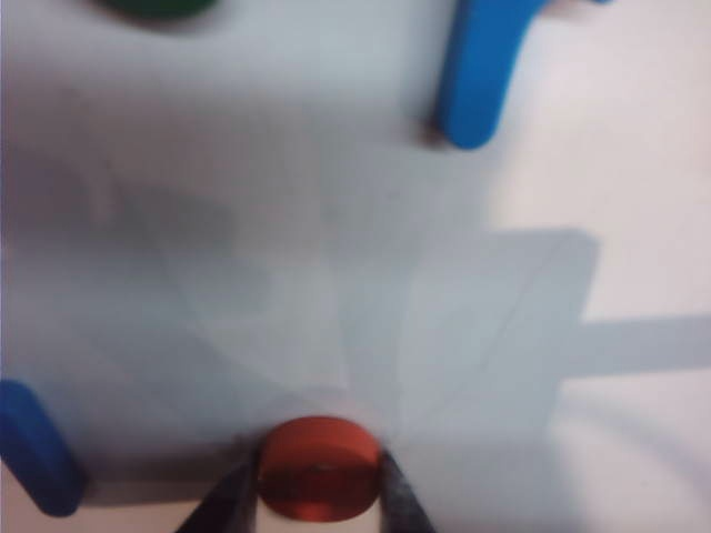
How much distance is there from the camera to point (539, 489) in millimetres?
107

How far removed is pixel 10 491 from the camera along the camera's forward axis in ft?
0.31

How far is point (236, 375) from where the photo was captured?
8.3cm

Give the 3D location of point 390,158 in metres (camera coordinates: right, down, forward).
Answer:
(0.004, -0.014, 0.065)

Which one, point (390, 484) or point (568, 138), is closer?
point (568, 138)

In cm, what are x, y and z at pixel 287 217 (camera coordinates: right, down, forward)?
(-1.0, -0.6, 6.8)

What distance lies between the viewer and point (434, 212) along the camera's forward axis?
0.07 meters

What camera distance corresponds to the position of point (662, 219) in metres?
0.07

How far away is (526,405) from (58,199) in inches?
3.20

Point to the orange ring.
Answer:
[318, 468]

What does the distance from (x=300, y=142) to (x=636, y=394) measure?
0.08m

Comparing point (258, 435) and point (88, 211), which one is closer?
point (88, 211)

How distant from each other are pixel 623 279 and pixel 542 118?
0.102ft

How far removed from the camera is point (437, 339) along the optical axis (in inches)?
3.22

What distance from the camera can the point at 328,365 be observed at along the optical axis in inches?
3.28

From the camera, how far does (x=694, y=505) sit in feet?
0.38

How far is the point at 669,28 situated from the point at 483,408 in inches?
2.53
